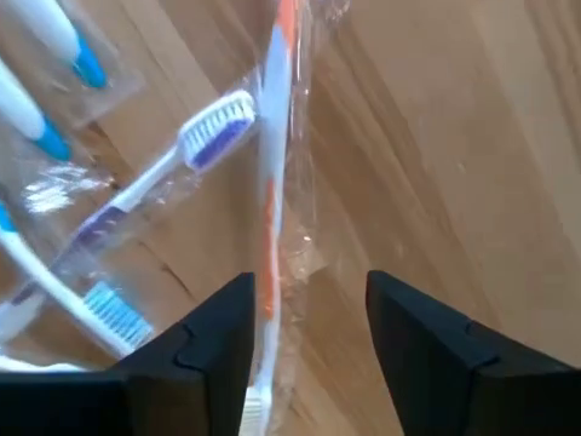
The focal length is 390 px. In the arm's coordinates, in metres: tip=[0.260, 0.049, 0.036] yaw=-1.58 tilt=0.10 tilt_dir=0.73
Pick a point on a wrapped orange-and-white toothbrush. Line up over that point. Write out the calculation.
Wrapped orange-and-white toothbrush: at (271, 193)
Spot straight below the gripper: (315, 229)
Offset right in the image ~ -0.017 m
Offset up in the image ~ 0.016 m
Image right, in the arm's axes = (cos(yaw), sin(yaw)) = (cos(-1.58), sin(-1.58)) = (-0.009, -1.000)
Image up, in the arm's axes = (-sin(yaw), cos(yaw)) = (1.000, -0.009)
Move = offset right * image right + offset up * image up = -0.017 * (-0.009, -1.000) + 0.016 * (1.000, -0.009) = (0.016, 0.017) m
New position = tip + move = (0.260, 0.049) + (0.016, 0.017) = (0.276, 0.066) m
Length of the move = sqrt(0.016**2 + 0.017**2) = 0.023 m
Lined up before the move (within 0.02 m)? 0.023 >= 0.02, so no
